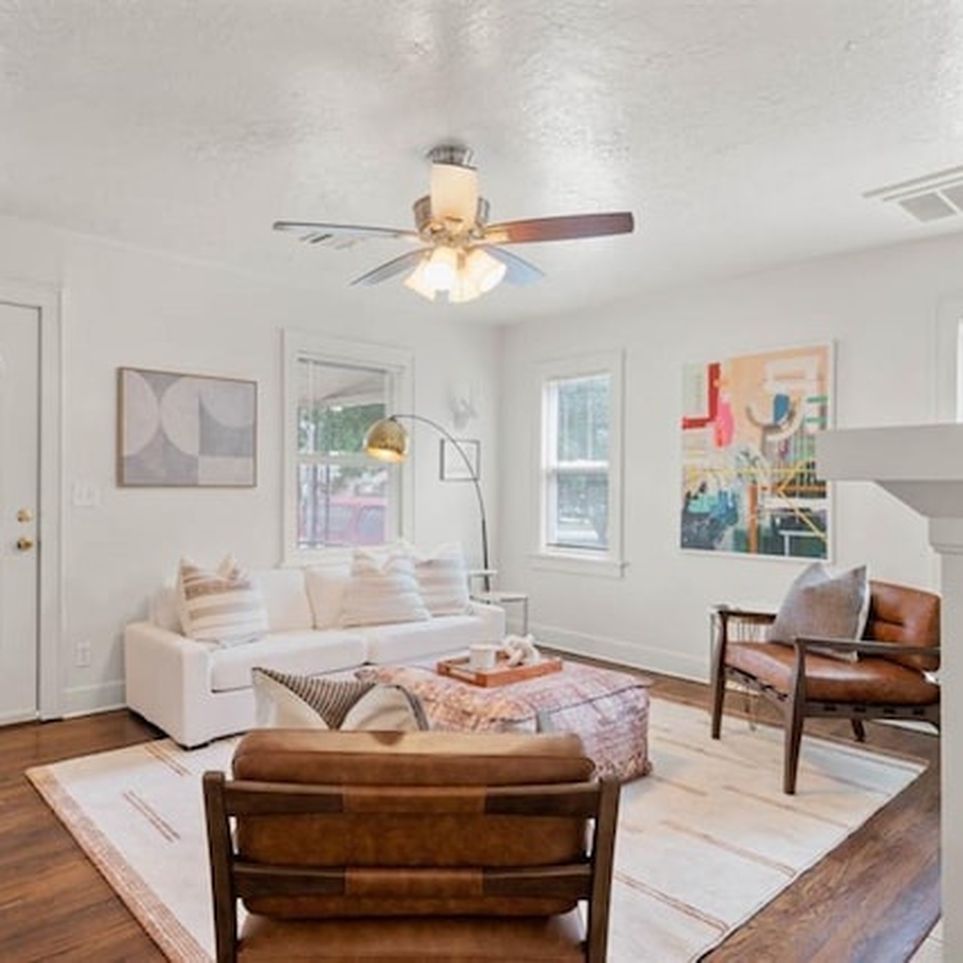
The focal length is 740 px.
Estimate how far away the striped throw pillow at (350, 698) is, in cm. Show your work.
Opposite edges: (255, 698), (421, 704)
True size ~ 36.0 cm
Size in the image = sqrt((421 - 255)**2 + (704 - 698)**2) = 166 px
Distance from the camera = focal length * true size / size in the image = 740 * 36.0 / 166 = 160.5 cm
